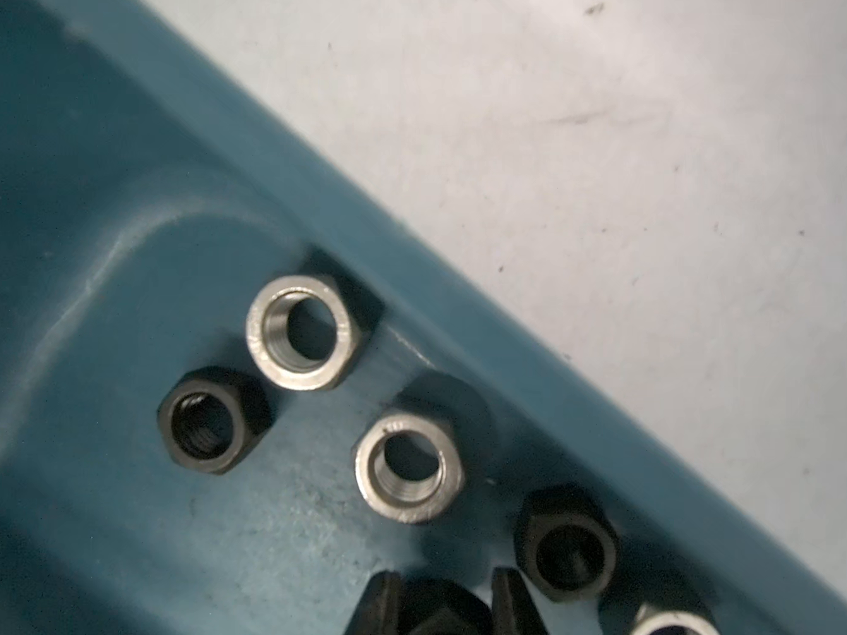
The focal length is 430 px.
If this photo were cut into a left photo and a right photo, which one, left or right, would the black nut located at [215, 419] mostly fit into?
left
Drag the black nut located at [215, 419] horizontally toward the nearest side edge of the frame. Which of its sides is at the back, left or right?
right
